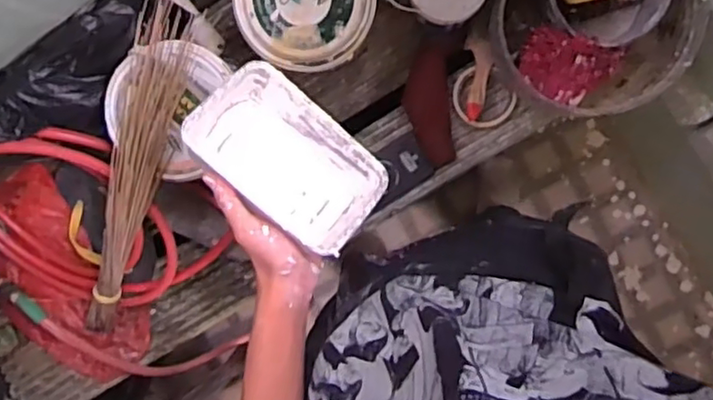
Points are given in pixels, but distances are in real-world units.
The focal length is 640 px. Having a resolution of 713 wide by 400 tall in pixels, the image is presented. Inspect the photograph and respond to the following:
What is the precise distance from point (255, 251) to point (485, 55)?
57.2 cm

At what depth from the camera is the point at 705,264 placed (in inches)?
60.62

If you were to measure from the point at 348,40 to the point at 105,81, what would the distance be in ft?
1.123

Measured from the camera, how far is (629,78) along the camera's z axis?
3.186 feet

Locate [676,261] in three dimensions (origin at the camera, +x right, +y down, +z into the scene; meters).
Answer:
(0.770, 0.148, 1.544)

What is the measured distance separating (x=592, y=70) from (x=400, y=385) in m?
0.580

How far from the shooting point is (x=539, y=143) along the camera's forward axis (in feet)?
5.042

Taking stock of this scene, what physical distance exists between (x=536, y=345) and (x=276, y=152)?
305mm

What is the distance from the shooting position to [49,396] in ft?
3.533

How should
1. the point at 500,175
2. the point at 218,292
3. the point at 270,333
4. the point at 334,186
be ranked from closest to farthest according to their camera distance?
the point at 270,333
the point at 334,186
the point at 218,292
the point at 500,175

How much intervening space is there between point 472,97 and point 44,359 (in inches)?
32.75

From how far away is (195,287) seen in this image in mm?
1060

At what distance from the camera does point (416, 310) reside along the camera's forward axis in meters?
0.470

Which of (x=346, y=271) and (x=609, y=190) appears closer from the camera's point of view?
(x=346, y=271)

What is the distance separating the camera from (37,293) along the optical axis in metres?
1.098

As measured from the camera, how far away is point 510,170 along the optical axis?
4.991 feet

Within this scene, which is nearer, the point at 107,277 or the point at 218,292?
the point at 107,277

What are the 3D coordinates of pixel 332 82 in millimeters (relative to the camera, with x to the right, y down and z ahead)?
(-38, -188, 1021)

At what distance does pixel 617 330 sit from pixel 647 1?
60.0 cm

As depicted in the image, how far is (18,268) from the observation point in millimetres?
1090

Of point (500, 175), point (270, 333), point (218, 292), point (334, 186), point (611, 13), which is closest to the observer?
point (270, 333)

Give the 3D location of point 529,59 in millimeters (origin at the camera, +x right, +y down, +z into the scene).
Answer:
(239, -194, 884)

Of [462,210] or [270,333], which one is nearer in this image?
[270,333]
